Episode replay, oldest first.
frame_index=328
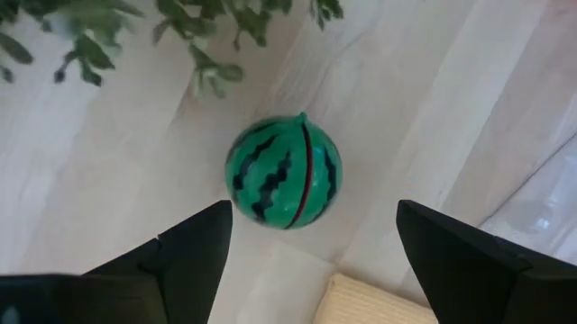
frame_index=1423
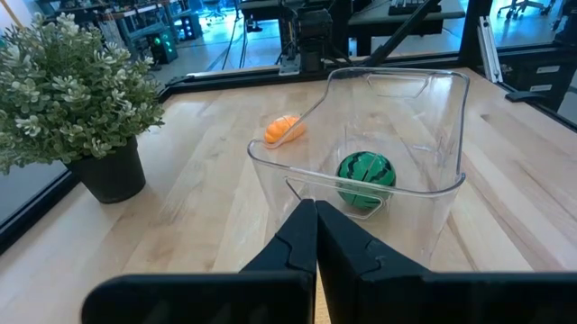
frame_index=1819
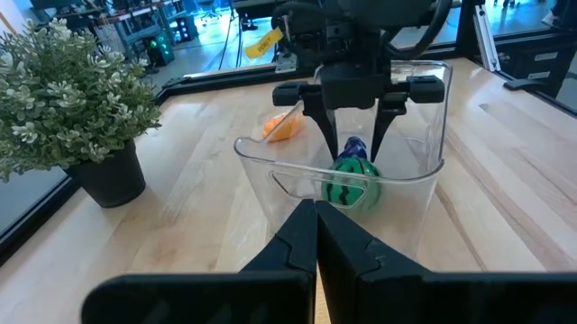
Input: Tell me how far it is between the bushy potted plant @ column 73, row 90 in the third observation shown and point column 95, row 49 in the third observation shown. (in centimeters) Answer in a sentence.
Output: That's roughly 6.3 cm.
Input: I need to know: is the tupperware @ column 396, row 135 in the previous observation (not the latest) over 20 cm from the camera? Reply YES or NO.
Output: YES
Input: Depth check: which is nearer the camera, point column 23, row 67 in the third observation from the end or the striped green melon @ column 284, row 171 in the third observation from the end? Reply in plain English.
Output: Looks like the striped green melon @ column 284, row 171 in the third observation from the end.
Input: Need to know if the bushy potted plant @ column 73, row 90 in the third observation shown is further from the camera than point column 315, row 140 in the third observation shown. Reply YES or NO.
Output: NO
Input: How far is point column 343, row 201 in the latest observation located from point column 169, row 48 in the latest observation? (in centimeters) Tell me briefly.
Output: About 483.4 cm, straight-line.
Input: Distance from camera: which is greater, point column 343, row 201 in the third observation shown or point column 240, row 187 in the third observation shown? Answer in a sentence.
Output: Point column 240, row 187 in the third observation shown lies farther out.
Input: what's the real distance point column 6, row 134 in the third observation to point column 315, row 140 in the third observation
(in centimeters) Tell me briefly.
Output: approx 35.7 cm
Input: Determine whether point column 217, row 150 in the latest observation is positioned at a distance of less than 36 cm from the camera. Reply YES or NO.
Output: NO
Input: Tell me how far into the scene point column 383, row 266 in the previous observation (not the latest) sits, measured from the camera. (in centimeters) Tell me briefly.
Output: Depth: 6.1 cm.
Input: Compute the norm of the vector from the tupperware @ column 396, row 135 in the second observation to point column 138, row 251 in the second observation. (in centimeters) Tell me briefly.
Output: About 38.5 cm, straight-line.
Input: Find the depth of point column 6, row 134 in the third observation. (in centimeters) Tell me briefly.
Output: Roughly 26.8 cm from the viewpoint.
